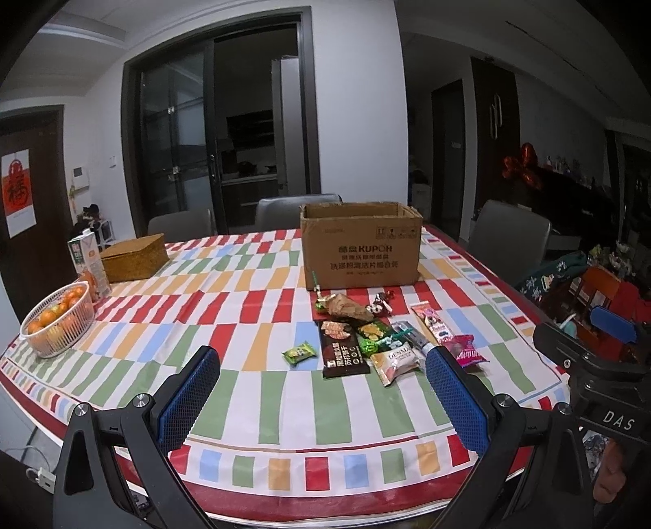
Operator: Find the distance between the small green packet at (299, 353) and the camera.
A: 613 millimeters
B: 339 millimeters
C: 188 millimeters
Robot: B
Operator: what's the real distance the brown bag at (348, 307) to the pink packet at (468, 351)
A: 399 millimeters
B: 190 millimeters
C: 837 millimeters
D: 1755 millimeters
Robot: B
Operator: Is point (164, 343) less than 160 millimeters out from the lens?
A: Yes
B: No
Robot: B
Operator: Distance from camera to point (145, 152): does it exceed 4000 millimeters?
A: Yes
B: No
Robot: B
Operator: What's the z-distance of the open cardboard box at (360, 248) from the camera?
A: 470 millimeters
B: 217 millimeters
Robot: A
